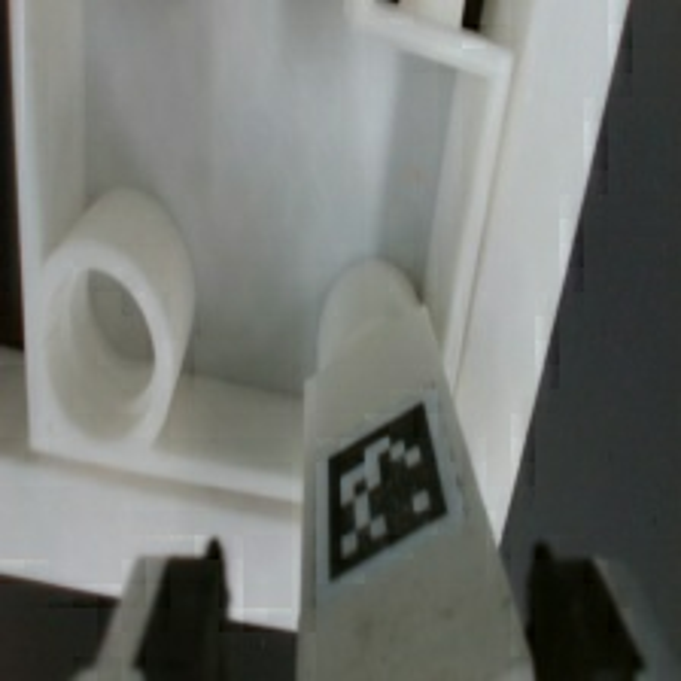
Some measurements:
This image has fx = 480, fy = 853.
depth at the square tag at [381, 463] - 0.092m.
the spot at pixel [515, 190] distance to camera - 0.111m.
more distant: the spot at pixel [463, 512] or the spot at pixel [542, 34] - The spot at pixel [542, 34].
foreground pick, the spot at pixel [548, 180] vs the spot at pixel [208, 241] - The spot at pixel [548, 180].
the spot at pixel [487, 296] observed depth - 0.117m.
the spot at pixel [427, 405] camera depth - 0.096m.
